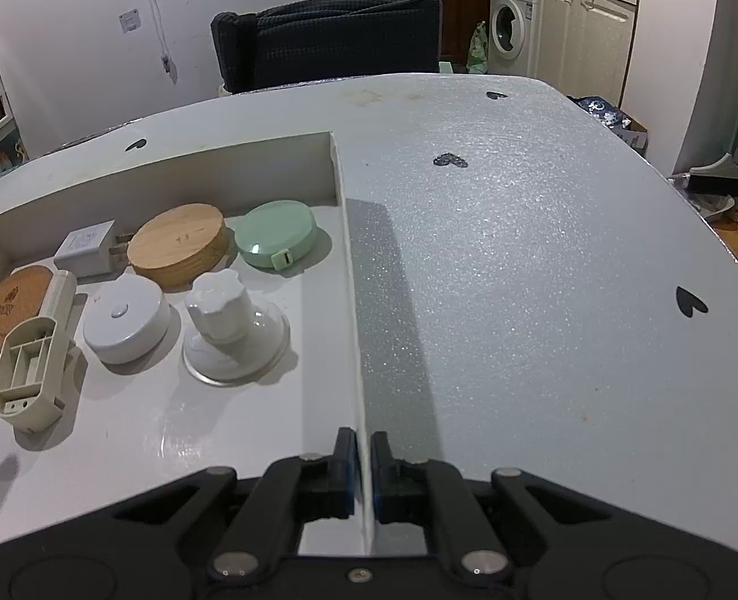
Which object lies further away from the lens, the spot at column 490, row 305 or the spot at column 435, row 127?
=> the spot at column 435, row 127
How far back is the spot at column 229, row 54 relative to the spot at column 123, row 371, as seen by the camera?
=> 0.373 meters
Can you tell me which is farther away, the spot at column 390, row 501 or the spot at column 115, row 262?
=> the spot at column 115, row 262
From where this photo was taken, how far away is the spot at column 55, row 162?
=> 0.434 meters
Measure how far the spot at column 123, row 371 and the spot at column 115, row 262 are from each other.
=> 0.096 meters
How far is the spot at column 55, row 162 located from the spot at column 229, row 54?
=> 0.310 meters
